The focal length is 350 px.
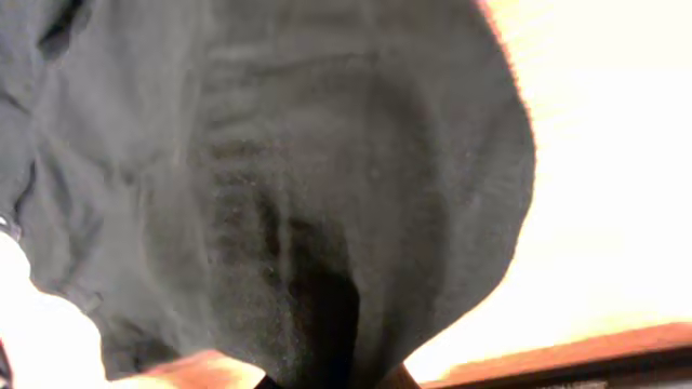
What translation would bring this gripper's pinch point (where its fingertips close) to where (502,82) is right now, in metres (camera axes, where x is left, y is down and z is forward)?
(-0.089, -0.097, 0.099)

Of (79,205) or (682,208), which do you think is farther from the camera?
(79,205)

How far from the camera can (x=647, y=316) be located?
0.725ft

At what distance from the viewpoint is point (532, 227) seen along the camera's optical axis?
21.9 centimetres

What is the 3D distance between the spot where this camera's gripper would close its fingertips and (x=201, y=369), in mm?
341

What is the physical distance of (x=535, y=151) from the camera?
0.665 feet

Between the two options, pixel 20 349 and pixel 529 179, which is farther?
pixel 20 349

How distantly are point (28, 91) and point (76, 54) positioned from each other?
70mm

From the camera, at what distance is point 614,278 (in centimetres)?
21.8

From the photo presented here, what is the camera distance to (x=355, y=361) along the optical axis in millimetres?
63

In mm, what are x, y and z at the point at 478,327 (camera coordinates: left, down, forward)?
(-100, 99, 258)

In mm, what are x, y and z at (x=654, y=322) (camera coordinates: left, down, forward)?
(-199, 83, 222)

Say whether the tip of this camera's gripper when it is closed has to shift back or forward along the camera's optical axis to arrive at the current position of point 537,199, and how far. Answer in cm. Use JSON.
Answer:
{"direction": "forward", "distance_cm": 11.7}

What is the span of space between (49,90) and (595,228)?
41.2 centimetres

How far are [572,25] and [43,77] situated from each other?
0.37m

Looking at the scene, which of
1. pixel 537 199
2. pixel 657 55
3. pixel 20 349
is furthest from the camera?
pixel 20 349

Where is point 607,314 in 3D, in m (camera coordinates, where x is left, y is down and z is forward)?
(-0.174, 0.080, 0.228)

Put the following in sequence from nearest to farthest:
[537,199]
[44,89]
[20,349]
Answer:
[537,199] < [44,89] < [20,349]

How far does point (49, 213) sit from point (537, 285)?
427mm

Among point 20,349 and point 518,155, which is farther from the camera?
point 20,349

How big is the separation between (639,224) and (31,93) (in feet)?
1.49

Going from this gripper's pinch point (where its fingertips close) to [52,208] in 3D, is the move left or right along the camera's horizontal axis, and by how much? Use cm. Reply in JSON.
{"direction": "left", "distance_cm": 27.5}

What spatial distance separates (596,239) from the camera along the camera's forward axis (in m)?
0.21

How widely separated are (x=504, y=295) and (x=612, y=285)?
2.52 inches

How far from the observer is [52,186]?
0.32 meters

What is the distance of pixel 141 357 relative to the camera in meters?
0.37

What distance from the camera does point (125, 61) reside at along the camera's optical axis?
0.25 m
